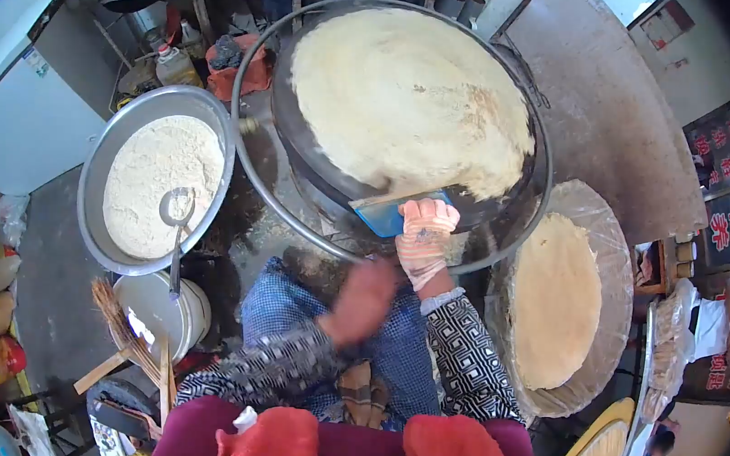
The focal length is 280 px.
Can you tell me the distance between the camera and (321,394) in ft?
1.391

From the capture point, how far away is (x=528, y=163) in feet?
1.850

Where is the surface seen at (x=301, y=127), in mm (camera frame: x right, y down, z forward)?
(-116, -189, 487)

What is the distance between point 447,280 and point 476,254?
0.748 meters

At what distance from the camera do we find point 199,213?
2.100ft

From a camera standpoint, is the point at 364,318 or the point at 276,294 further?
the point at 276,294

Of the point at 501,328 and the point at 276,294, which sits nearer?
the point at 276,294

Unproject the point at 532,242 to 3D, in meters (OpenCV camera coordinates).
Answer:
(0.539, 0.040, 0.785)

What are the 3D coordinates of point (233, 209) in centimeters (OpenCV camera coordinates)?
(-48.5, -7.1, 95.2)

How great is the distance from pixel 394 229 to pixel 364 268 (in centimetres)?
9.4

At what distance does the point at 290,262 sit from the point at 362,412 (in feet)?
2.217

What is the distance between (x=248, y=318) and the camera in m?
0.521

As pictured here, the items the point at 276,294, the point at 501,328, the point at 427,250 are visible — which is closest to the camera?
the point at 427,250

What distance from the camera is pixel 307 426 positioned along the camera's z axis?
7.70 inches

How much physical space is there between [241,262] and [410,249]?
28.79 inches

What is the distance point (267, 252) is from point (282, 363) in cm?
65.5

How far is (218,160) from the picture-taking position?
0.707 m

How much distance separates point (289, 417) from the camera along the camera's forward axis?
19.6 centimetres

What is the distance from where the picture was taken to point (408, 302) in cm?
50.9

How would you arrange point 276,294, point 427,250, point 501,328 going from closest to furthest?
point 427,250, point 276,294, point 501,328

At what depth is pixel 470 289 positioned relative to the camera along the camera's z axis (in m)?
1.061

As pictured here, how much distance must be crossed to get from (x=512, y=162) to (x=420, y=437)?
564mm
